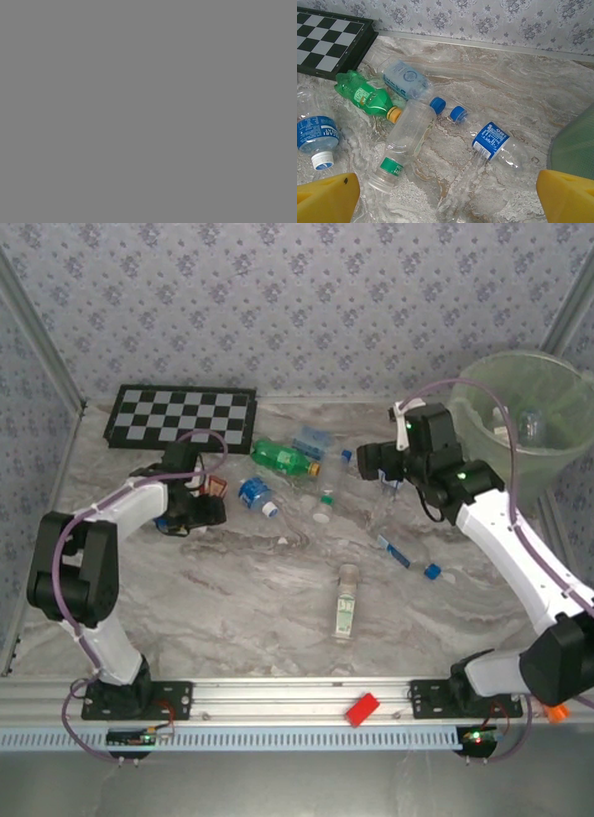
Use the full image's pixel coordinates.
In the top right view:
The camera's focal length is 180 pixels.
Determine the axial distance between the fingertips and the blue-labelled bottle at column 496, row 141.
=> 17.7 centimeters
tool tip to the green bottle at column 367, row 95, distance please
=> 30.0 centimeters
From the jaws, how far left or right is the blue-labelled bottle at column 496, row 141?
=> right by 8.2 centimeters
